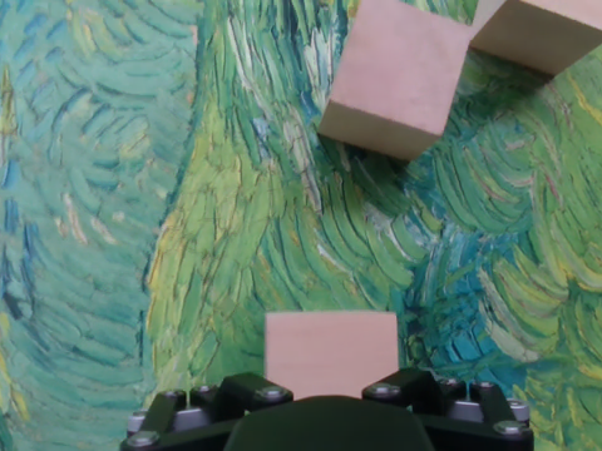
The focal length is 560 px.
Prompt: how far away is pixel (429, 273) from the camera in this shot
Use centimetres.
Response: 32.3

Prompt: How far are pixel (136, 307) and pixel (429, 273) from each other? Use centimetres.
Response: 16.3

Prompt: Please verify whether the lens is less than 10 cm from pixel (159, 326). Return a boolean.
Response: false

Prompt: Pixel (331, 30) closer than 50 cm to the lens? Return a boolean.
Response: true

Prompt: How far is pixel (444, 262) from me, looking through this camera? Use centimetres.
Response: 32.5

